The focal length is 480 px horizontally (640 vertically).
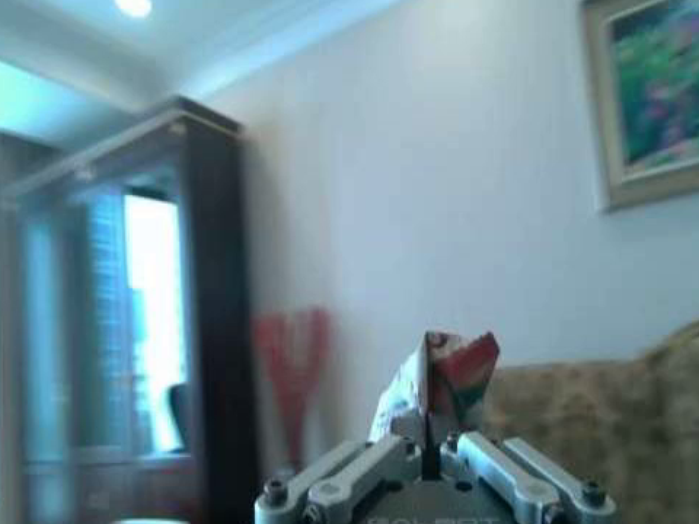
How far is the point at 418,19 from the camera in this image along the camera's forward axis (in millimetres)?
2218

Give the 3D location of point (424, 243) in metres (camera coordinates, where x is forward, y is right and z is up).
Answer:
(2.126, 0.340, 0.063)

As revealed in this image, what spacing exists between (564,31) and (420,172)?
2.425 feet

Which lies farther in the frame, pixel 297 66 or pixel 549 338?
pixel 297 66

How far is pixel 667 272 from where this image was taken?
1.61 m

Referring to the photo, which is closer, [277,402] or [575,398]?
[575,398]

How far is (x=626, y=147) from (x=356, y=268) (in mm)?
1232

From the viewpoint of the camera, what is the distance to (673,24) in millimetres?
1633

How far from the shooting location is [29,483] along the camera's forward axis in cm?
297.4

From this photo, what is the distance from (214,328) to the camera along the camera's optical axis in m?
2.38

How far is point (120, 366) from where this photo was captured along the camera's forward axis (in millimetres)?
2563

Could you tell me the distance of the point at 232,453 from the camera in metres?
2.37

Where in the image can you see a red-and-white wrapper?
(437,377)

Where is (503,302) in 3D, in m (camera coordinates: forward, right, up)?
(1.919, 0.638, -0.124)

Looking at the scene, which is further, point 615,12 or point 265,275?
point 265,275

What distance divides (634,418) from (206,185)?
201.4 centimetres

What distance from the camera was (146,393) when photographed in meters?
2.46

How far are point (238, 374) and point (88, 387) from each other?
3.000ft
